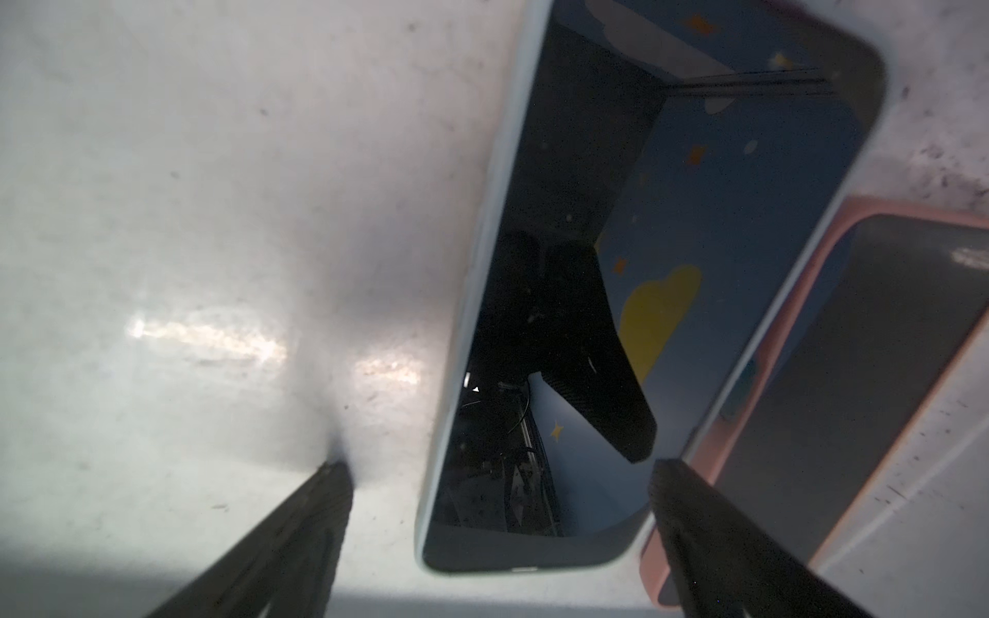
How far does the hand need to go straight ahead to be even with the phone seen at <692, 117>? In cm, please. Leave out the unit.

2

Compute the lateral displacement of the phone seen at <692, 117> from the center of the fingertips. In cm, please. Leave out the unit. Positive means right.

+4

vertical gripper-frame offset to the phone seen at <692, 117>? In cm, please. Leave out the unit. Positive means down.

-9

